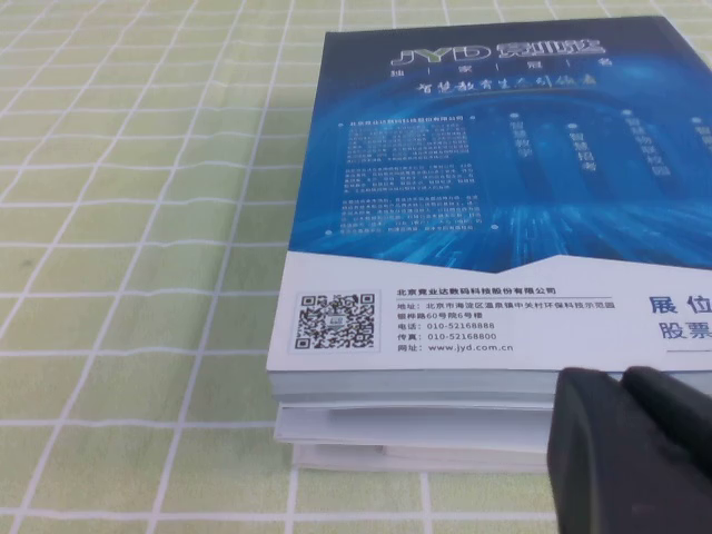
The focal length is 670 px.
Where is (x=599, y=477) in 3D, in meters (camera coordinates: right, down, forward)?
(0.030, 0.024, 0.082)

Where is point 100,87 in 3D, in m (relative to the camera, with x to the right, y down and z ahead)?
(-0.195, -0.149, 0.534)

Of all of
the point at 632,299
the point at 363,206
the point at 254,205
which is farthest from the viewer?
the point at 254,205

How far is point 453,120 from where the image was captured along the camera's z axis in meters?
0.34

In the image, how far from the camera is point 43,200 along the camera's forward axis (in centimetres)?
41.2

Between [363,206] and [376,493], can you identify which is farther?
[363,206]

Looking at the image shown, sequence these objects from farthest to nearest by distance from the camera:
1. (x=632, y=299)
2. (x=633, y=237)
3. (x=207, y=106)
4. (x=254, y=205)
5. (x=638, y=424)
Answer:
(x=207, y=106)
(x=254, y=205)
(x=633, y=237)
(x=632, y=299)
(x=638, y=424)

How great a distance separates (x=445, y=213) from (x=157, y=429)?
0.489 ft

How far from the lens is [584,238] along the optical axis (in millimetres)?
264

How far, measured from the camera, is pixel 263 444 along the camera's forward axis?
0.27 m

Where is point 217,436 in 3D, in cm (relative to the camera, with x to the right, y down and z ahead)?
(-5.3, 6.5, 27.3)

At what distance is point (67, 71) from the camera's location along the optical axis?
22.08 inches

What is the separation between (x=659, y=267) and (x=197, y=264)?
0.22 metres

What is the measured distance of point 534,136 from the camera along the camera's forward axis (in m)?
0.33

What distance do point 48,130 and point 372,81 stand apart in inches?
9.70

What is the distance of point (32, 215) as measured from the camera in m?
0.40

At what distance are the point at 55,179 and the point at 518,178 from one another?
29.3cm

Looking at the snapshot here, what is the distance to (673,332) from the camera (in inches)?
8.87

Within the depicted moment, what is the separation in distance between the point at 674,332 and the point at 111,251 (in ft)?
0.92

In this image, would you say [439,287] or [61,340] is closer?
[439,287]

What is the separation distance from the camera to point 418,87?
37.5cm

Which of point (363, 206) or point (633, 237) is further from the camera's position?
point (363, 206)
